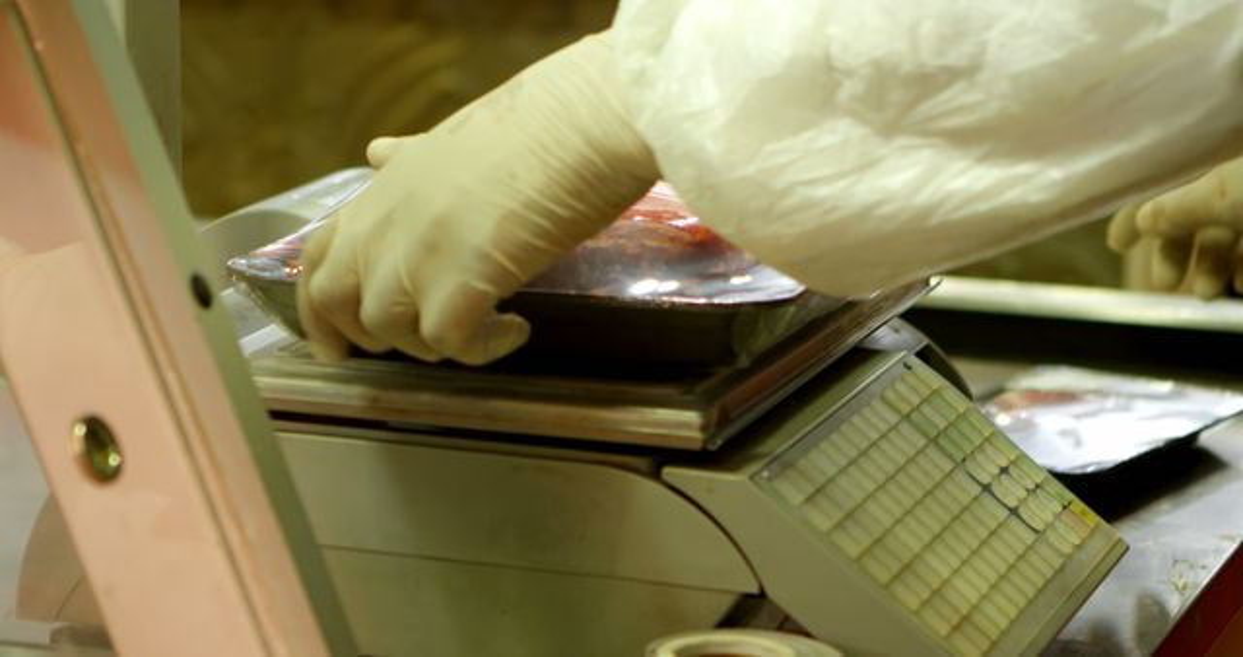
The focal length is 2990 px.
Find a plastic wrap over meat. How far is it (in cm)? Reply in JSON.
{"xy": [618, 288], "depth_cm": 150.7}
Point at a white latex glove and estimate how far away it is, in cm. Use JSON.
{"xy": [476, 216], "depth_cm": 142.6}
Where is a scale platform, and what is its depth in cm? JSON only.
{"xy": [570, 387], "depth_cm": 148.7}
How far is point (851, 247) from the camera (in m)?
1.40
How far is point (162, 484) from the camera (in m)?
1.27
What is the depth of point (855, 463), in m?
1.53
